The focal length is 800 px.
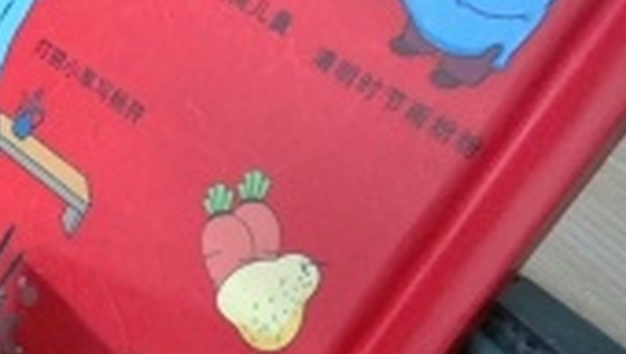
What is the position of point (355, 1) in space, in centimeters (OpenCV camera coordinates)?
(0.3, -1.6, 7.7)

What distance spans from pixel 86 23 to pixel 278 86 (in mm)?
24

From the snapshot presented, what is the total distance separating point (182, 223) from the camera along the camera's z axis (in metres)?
0.081

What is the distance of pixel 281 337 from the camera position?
0.076 meters

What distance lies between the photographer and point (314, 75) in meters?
0.078

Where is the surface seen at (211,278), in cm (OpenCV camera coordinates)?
(-1.0, 1.0, 7.9)

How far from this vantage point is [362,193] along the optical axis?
7.5 centimetres

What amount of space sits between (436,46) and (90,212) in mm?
39

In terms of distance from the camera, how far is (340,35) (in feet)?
0.254

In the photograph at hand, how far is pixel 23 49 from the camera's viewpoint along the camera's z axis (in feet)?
0.293

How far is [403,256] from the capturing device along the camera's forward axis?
0.243ft

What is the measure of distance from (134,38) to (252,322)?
32 mm

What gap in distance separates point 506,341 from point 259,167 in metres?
0.029

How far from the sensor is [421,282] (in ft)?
0.243

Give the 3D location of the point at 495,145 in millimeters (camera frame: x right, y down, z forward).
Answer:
(15, -2, 73)

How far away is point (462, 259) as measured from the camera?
0.241ft

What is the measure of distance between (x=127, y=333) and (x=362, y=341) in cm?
2.5
